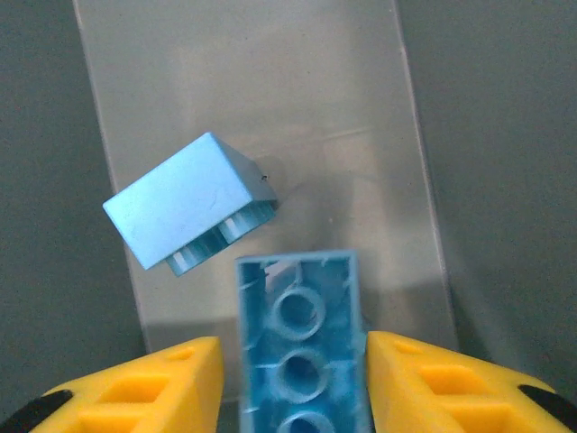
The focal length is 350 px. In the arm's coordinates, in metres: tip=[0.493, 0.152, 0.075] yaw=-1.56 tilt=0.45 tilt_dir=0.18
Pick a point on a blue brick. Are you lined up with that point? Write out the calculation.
Blue brick: pixel (207, 196)
Going straight down, the gripper lands at: (293, 350)
Error right in the picture ≈ -0.018 m
Error up in the picture ≈ 0.040 m
Picture right, in the arm's axes = (cos(yaw), sin(yaw)) = (cos(-1.56), sin(-1.56)) = (0.011, -1.000)
Picture up, in the arm's axes = (-sin(yaw), cos(yaw)) = (1.000, 0.011)
Move = error right × picture right + error up × picture up = -0.018 × (0.011, -1.000) + 0.040 × (1.000, 0.011) = (0.040, 0.018) m
Target = tip + move = (0.493, 0.152) + (0.040, 0.018) = (0.533, 0.170) m
Distance to move = √(0.040² + 0.018²) = 0.044 m
Lined up (within 0.02 m)? 0.044 ≥ 0.02, so no
